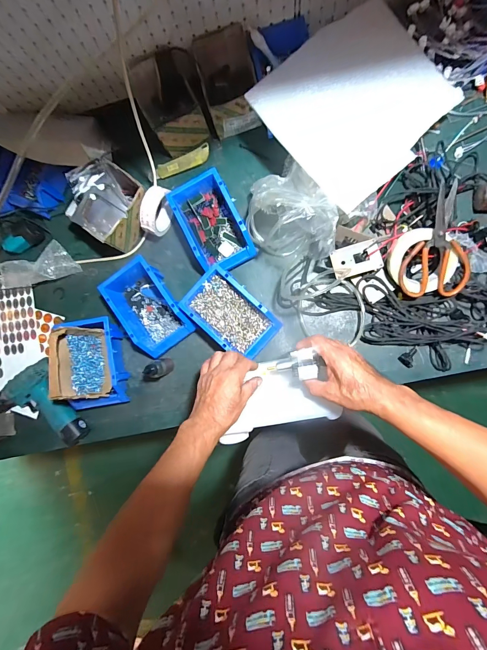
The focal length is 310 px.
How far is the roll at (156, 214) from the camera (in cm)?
66.4
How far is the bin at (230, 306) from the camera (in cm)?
64.5
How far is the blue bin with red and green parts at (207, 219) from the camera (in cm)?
65.1
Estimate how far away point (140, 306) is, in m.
0.630
